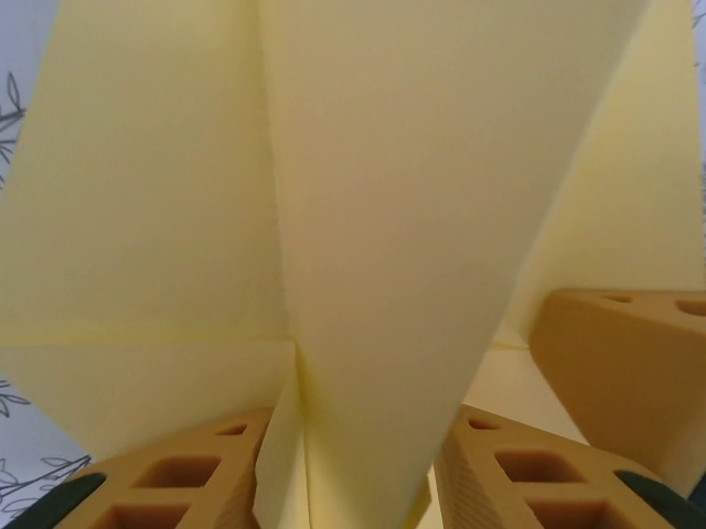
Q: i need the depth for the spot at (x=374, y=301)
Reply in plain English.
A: The camera is 86 millimetres from the spot at (x=374, y=301).
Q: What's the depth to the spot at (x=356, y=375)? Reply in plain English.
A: It's 87 millimetres away.
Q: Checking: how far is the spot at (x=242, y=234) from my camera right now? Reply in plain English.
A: Its depth is about 89 millimetres.
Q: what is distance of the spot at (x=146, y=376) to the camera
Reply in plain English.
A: Roughly 89 millimetres from the viewpoint.
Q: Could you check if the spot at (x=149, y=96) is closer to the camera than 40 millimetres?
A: No.
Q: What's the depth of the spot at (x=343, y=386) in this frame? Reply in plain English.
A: It's 88 millimetres away.
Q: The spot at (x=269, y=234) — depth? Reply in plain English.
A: I'd estimate 90 millimetres.
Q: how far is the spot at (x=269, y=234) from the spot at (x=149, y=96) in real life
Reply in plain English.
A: The distance is about 34 millimetres.
